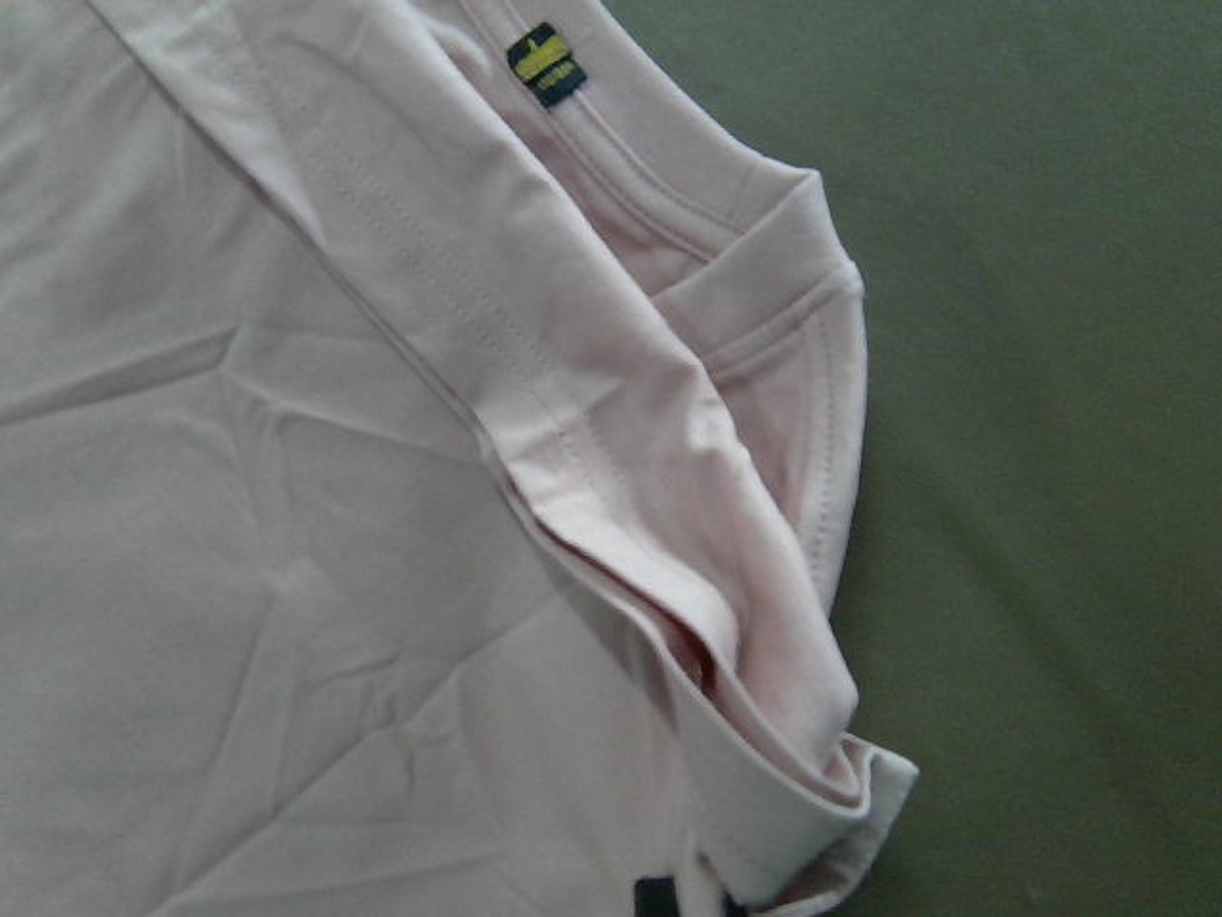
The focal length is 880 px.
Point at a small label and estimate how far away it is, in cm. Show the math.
Pixel: (548, 63)
Edges: (523, 36), (572, 94)
Size in the image = sqrt((572 - 523)^2 + (94 - 36)^2) = 76 px
Physical size: about 1.7 cm
Depth = focal length * physical size / size in the image = 880 * 1.7 / 76 = 19.7 cm
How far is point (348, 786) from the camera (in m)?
0.196
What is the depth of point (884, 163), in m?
0.189
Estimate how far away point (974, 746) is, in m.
0.189
